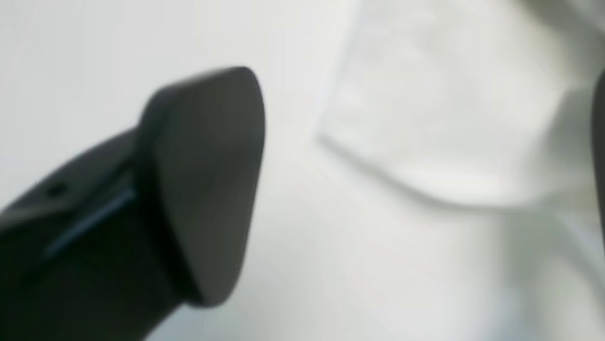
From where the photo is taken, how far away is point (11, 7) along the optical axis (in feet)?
0.550

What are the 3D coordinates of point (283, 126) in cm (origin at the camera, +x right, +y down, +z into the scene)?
(-0.4, -1.2, 15.2)

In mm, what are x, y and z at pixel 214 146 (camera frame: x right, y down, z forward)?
(-13, -4, 94)

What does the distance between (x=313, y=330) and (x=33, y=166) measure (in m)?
0.090

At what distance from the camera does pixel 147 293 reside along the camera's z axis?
8.7 centimetres

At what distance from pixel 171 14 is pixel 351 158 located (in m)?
0.059

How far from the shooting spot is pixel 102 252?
78mm

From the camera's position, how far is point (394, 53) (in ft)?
0.452

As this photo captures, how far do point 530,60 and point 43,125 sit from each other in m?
0.132

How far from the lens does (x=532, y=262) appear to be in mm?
142

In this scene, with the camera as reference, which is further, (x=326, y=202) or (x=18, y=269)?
(x=326, y=202)

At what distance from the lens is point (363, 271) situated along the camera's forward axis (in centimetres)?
15.6

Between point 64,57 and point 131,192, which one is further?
point 64,57

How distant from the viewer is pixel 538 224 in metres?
0.138

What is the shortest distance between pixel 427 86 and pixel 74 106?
3.77 inches

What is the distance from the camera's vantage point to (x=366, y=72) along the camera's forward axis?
0.464 ft

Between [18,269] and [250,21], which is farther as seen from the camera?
[250,21]

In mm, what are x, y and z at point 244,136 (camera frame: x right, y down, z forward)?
(-9, -6, 104)

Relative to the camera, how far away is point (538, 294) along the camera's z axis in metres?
0.143
